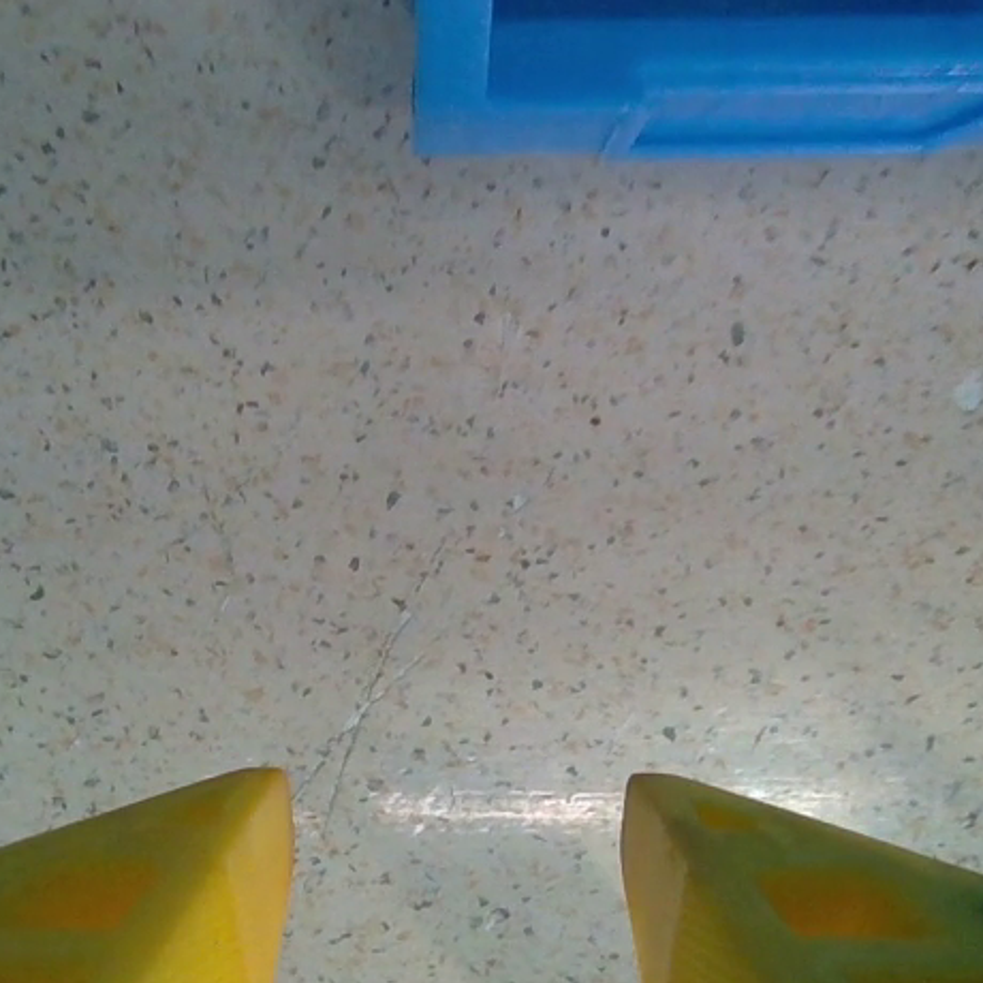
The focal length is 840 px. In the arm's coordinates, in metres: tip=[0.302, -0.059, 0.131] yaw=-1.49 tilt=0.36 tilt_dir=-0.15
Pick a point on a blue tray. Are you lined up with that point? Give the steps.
Blue tray: pixel (518, 75)
Spot straight below the gripper: (418, 588)
Offset right in the picture ≈ 0.015 m
Offset up in the picture ≈ 0.101 m
Picture right, in the arm's axes = (cos(yaw), sin(yaw)) = (cos(-1.49), sin(-1.49)) = (0.081, -0.997)
Picture up, in the arm's axes = (-sin(yaw), cos(yaw)) = (0.997, 0.081)
Move = offset right × picture right + offset up × picture up = 0.015 × (0.081, -0.997) + 0.101 × (0.997, 0.081) = (0.102, -0.007) m
New position = tip + move = (0.302, -0.059) + (0.102, -0.007) = (0.404, -0.066) m
Distance to move = √(0.102² + (-0.007)²) = 0.102 m
Lined up (within 0.02 m)? 0.102 ≥ 0.02, so no
